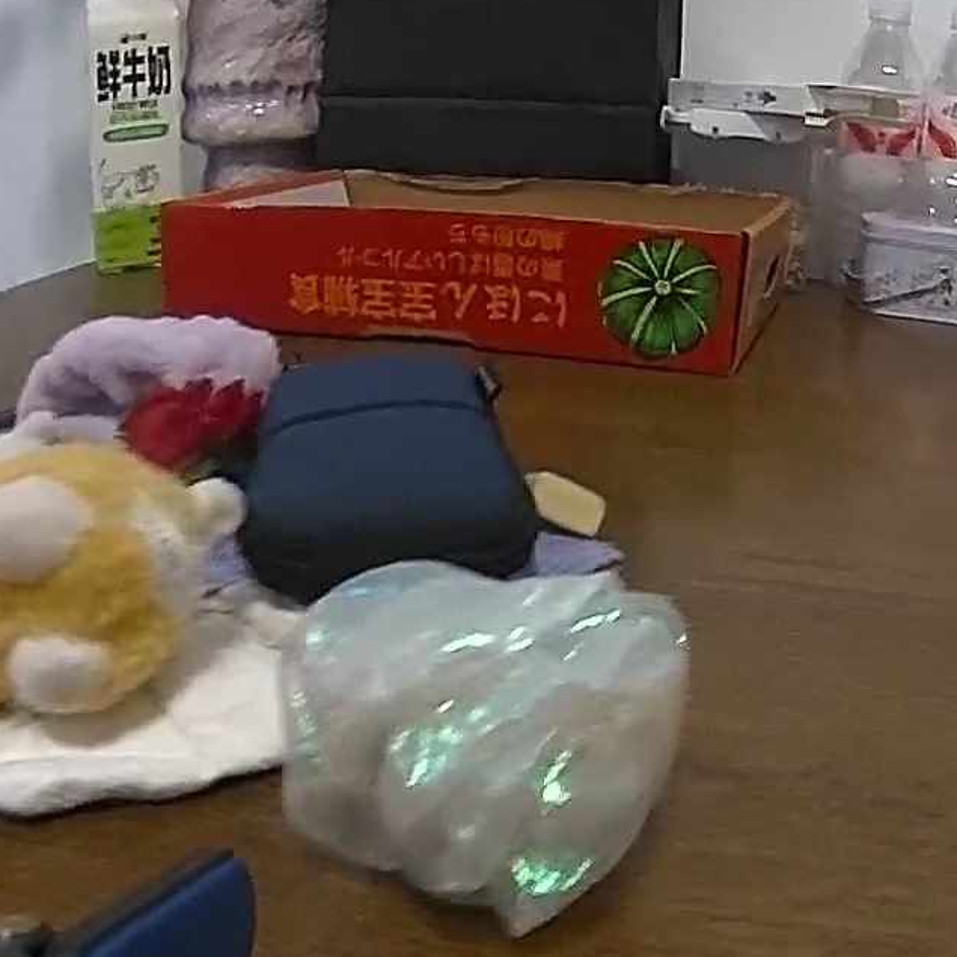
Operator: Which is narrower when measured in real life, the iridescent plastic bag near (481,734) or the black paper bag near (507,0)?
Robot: The iridescent plastic bag
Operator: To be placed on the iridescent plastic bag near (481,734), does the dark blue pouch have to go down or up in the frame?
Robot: Down
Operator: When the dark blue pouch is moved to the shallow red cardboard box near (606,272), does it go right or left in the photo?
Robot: Right
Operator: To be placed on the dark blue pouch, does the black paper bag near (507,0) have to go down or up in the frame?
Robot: Down
